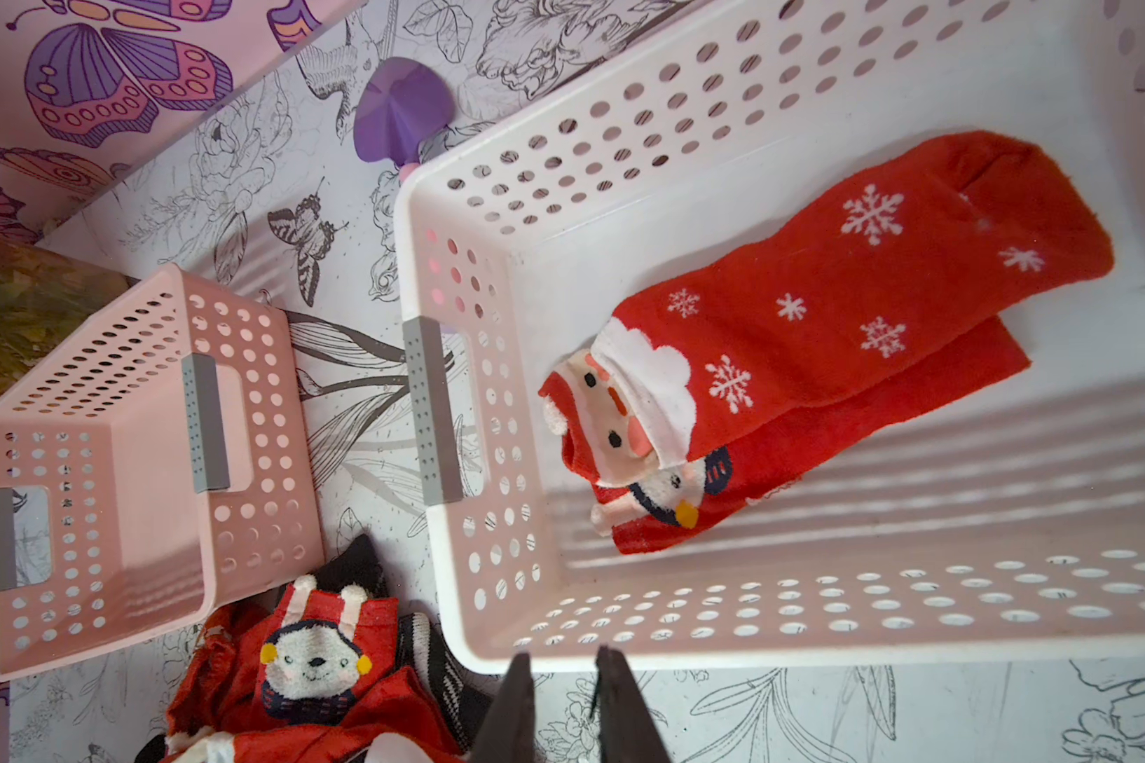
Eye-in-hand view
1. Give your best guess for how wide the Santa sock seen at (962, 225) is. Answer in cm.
7.3 centimeters
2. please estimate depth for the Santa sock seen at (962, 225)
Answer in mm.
173 millimeters
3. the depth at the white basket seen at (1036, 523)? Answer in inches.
7.2 inches
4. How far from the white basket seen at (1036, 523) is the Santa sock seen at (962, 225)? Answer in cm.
11.1 centimeters
